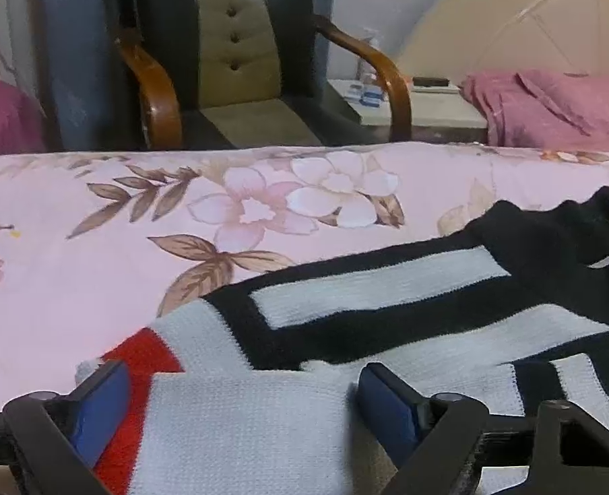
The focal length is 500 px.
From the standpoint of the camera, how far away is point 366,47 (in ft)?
3.620

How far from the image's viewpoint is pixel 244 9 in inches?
43.12

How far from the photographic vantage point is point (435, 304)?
19.4 centimetres

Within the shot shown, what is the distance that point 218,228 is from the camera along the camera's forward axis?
0.219 meters

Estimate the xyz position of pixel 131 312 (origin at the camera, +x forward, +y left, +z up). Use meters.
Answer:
(0.175, 0.063, -0.024)

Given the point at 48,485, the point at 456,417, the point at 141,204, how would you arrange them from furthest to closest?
the point at 141,204 > the point at 456,417 > the point at 48,485

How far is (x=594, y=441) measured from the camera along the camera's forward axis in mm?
77

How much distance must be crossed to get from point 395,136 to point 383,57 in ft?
0.600

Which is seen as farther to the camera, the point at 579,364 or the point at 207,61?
the point at 207,61

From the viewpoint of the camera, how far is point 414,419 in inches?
4.01

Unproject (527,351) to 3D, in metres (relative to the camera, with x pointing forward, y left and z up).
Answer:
(0.179, -0.087, -0.040)

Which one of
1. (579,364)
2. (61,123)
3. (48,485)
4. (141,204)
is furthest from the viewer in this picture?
(61,123)

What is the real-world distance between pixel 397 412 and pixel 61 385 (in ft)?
0.347

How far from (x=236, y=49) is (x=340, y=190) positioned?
0.988m

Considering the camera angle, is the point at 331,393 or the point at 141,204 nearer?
the point at 331,393

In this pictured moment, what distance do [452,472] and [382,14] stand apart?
5.424 feet

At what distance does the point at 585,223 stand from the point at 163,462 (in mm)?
251

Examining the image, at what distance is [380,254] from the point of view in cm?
21.5

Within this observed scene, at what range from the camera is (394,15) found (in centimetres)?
151.8

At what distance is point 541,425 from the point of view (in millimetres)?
85

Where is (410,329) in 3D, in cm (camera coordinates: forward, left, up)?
(18.1, -3.9, -3.0)

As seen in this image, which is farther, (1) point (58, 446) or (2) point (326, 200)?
(2) point (326, 200)

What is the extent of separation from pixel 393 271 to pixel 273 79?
42.92 inches
